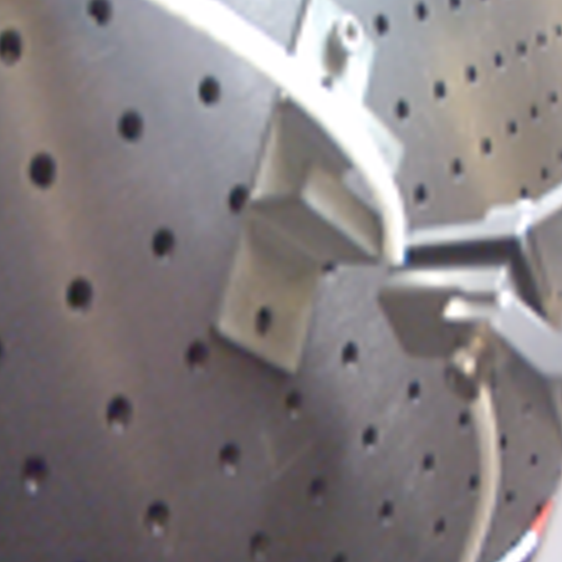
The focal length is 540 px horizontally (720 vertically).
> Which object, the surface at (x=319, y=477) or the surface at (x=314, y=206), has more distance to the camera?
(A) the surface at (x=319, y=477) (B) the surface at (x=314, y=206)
A
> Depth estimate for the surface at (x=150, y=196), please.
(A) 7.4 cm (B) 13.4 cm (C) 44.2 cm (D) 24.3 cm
B
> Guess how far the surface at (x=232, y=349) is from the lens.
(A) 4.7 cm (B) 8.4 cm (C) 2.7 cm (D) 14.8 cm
D
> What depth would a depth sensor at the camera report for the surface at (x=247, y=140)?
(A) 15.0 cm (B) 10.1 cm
A
